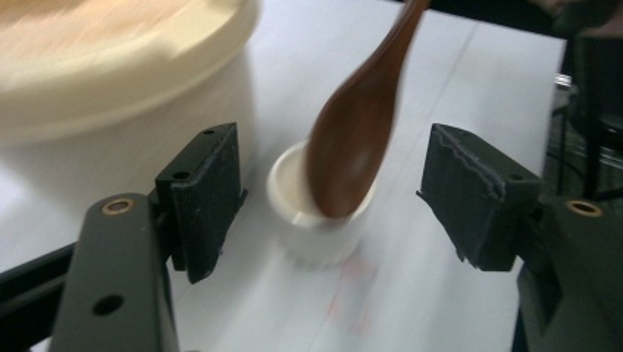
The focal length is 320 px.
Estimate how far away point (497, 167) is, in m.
0.080
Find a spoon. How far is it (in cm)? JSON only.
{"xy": [351, 131], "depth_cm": 14.7}
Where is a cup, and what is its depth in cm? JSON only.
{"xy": [319, 238], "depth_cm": 18.4}
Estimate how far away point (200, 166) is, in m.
0.083
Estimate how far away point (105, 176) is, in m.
0.172
